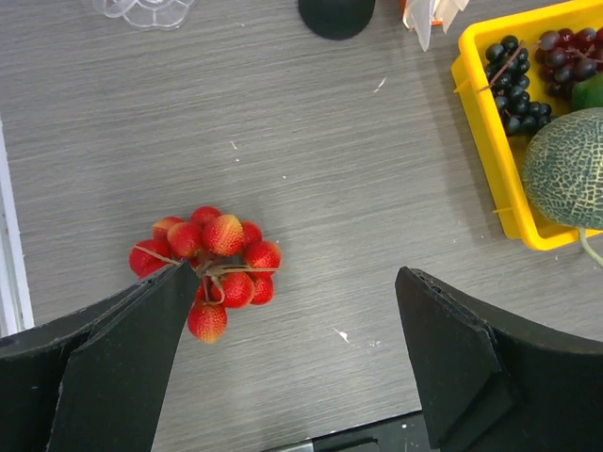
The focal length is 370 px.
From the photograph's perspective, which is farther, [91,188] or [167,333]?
[91,188]

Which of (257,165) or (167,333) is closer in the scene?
(167,333)

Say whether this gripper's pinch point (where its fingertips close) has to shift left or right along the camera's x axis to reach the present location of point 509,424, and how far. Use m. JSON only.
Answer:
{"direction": "right", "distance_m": 0.045}

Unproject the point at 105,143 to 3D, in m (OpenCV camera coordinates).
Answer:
(-0.217, -0.093, 0.406)

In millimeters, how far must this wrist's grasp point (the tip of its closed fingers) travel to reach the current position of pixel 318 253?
266

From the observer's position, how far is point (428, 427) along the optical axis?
0.386 feet

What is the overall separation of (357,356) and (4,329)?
38.0 centimetres

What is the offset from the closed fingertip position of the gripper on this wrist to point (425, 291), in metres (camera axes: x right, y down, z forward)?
(0.042, 0.002, -0.034)

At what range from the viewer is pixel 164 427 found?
0.387 metres

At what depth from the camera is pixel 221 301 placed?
0.324 metres

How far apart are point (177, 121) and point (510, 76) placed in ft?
1.215

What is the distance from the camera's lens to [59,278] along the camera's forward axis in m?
0.391

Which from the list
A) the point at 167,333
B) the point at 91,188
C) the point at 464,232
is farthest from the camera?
the point at 464,232

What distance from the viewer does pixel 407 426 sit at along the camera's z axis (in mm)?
405

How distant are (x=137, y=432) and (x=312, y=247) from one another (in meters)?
0.320

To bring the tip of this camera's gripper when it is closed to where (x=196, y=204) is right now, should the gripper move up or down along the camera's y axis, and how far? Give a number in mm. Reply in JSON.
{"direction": "up", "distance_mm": 44}

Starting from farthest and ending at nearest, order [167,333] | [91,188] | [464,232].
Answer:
[464,232], [91,188], [167,333]

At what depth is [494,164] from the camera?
0.409 meters

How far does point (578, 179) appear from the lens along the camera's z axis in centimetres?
31.0

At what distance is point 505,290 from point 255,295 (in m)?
0.289

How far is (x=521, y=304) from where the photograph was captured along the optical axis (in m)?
0.427

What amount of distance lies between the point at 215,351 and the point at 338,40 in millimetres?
383

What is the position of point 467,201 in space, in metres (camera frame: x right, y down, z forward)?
(0.194, -0.030, 0.433)

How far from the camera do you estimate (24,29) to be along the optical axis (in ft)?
1.344

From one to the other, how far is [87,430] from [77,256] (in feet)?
1.222

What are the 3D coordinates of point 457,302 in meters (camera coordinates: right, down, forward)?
(0.042, 0.020, 0.100)
